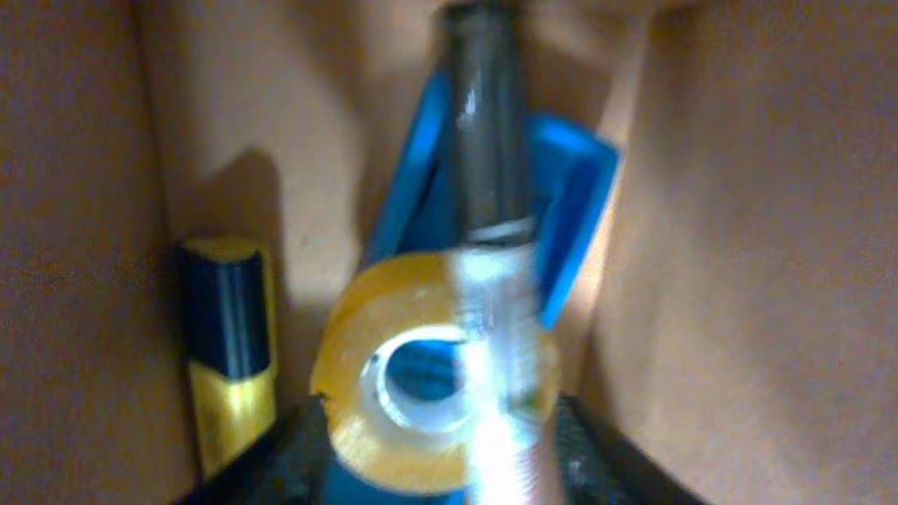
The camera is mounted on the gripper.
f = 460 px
left or right of the jaws: the yellow tape roll
Reply in plain English. -> The answer is left.
wrist camera vertical offset from the gripper's centerline to the yellow tape roll
In cm, please. Reply in plain English. -> I'd say 2cm up.
How far in the gripper's pointing direction does the yellow tape roll lie beyond the fingertips? In cm, please. Reply in plain English. -> Roughly 1cm ahead of the tips.
